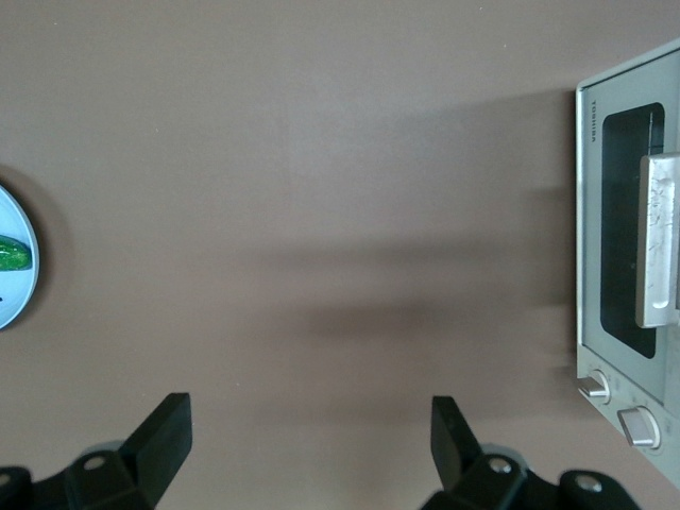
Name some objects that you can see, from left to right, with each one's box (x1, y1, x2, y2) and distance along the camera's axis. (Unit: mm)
1. green vegetable: [0, 235, 32, 271]; 497 mm
2. light blue plate: [0, 186, 39, 329]; 518 mm
3. silver toaster oven: [577, 39, 680, 488]; 370 mm

